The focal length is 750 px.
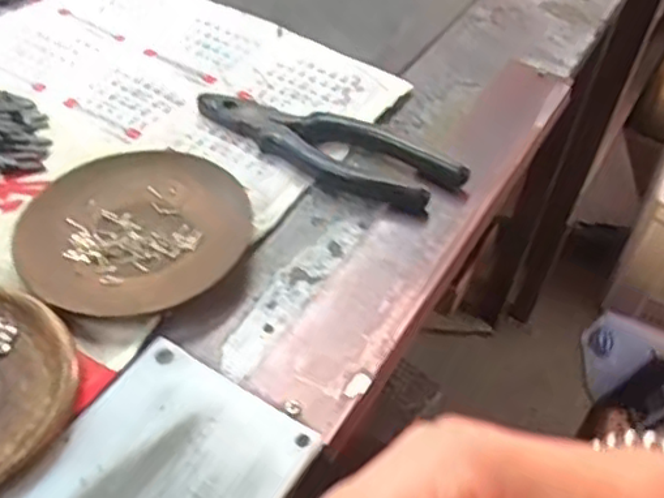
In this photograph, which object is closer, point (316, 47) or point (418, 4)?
point (316, 47)

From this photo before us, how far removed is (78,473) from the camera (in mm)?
315

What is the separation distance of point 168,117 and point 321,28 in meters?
0.15

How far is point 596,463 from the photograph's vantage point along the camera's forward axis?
22.4 centimetres

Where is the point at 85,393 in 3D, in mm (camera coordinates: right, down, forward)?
(-110, 64, 341)

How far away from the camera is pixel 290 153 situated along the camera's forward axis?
17.60 inches

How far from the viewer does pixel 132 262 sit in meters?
0.39

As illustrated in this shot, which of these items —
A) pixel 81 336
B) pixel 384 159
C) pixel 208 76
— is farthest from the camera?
pixel 208 76

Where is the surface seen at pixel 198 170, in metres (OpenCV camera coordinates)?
(-0.075, -0.045, 0.431)

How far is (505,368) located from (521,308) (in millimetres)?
100

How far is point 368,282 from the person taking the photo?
396mm

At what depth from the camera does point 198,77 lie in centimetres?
51.2

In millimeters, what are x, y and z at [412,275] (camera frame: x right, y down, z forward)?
(43, 14, 399)

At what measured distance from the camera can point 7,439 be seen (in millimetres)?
321

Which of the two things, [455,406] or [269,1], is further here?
[455,406]

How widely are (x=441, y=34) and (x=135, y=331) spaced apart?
32.5 centimetres

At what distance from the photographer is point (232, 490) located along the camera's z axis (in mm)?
311

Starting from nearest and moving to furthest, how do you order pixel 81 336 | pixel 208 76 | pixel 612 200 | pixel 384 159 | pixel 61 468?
pixel 61 468, pixel 81 336, pixel 384 159, pixel 208 76, pixel 612 200

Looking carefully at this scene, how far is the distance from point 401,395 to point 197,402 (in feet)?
2.46

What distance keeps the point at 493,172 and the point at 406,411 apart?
669mm

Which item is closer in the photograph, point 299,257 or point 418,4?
point 299,257

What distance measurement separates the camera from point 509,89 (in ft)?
1.70
